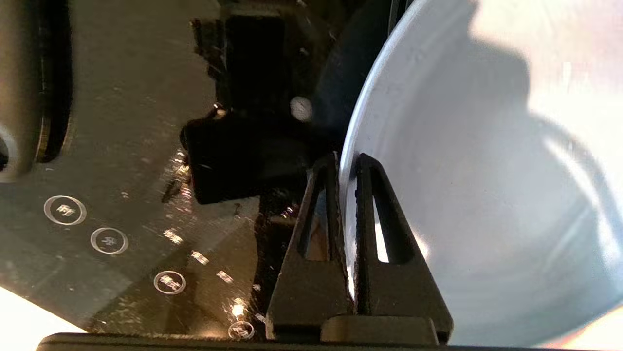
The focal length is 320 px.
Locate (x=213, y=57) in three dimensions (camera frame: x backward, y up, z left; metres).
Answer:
(-0.105, 0.041, 0.033)

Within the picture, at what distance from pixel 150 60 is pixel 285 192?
0.217ft

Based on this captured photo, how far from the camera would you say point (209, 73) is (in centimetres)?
10.6

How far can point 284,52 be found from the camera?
0.109 metres

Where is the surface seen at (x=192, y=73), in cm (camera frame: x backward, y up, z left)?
(-10.5, 3.6, 4.0)

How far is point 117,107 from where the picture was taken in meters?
0.104

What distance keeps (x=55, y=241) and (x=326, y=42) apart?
0.406 ft

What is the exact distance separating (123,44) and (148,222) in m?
0.063

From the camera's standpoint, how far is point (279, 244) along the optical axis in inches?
5.43

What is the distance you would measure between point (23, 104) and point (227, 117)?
0.185 ft

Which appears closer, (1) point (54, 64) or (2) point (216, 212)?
(1) point (54, 64)

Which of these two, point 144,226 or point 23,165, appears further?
point 144,226

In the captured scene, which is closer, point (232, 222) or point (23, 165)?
point (23, 165)

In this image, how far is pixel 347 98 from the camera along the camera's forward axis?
0.120 metres

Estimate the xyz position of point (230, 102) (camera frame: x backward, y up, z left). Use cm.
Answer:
(-11.1, 2.8, 2.9)

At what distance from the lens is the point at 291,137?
121 mm

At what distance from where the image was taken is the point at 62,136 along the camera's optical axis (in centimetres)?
10.3

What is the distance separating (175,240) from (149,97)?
0.185ft

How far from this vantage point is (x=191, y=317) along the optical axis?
144 mm

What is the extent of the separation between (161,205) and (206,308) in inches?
2.16

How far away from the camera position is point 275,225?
0.134 m
